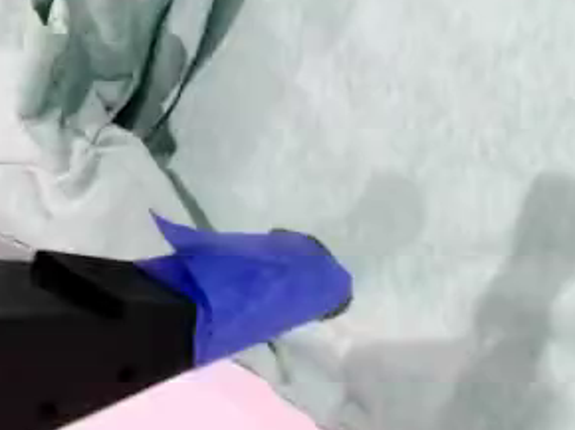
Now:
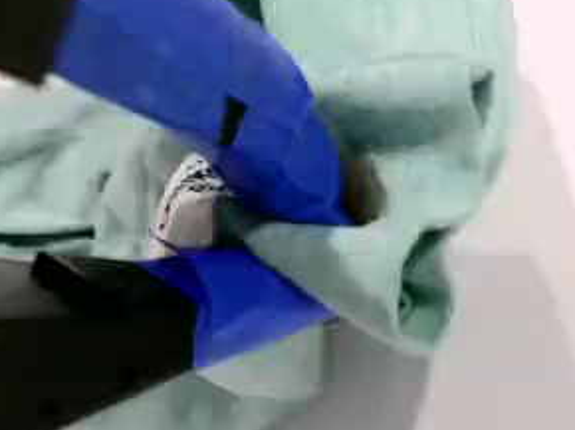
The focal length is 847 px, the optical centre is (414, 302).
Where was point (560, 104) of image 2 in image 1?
out of view
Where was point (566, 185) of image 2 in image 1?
out of view
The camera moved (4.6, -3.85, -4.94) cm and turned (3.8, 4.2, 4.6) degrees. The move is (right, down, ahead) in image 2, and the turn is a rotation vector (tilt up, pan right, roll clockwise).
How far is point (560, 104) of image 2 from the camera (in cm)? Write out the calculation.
Match in image 1: out of view, so can't triangulate
Depth by eye ≈ 16.1 cm
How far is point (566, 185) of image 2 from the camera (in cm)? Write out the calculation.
Match in image 1: out of view, so can't triangulate
Depth by eye ≈ 15.8 cm
